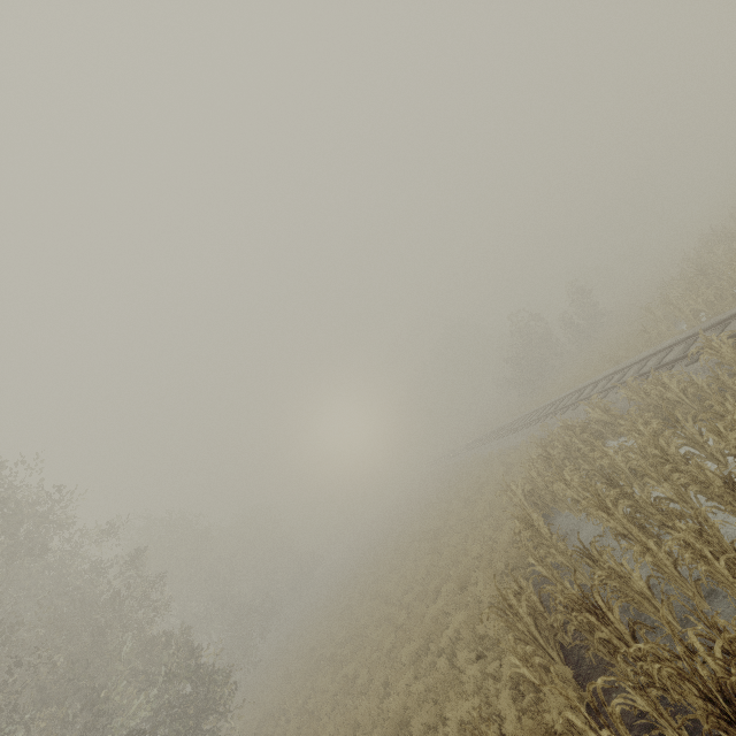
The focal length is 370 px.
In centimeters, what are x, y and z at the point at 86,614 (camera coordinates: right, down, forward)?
(-1319, 1157, 1727)

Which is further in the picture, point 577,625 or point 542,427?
point 542,427

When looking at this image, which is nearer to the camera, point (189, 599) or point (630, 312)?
point (630, 312)

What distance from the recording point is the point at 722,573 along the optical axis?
527 centimetres

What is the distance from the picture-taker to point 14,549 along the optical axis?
46.4ft

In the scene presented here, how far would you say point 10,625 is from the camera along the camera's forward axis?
41.2 feet

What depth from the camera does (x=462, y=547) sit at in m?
16.7

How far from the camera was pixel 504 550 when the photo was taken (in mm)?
12781

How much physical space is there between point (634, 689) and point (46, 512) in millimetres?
21658

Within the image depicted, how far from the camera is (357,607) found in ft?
77.2

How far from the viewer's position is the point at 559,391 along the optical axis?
2758 cm

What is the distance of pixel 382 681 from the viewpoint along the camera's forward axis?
12219 millimetres

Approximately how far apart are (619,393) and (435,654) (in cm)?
1205

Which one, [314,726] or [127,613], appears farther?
[127,613]

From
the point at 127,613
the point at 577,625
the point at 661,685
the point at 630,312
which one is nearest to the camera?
the point at 661,685

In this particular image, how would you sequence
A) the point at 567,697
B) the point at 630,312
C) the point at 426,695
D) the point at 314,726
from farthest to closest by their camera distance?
the point at 630,312, the point at 314,726, the point at 426,695, the point at 567,697

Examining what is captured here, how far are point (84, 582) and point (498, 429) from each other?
31026 millimetres

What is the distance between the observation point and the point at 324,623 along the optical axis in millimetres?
27594

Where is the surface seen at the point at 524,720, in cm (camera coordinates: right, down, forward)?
(250, 562, 586)

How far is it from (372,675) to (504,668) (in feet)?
25.7
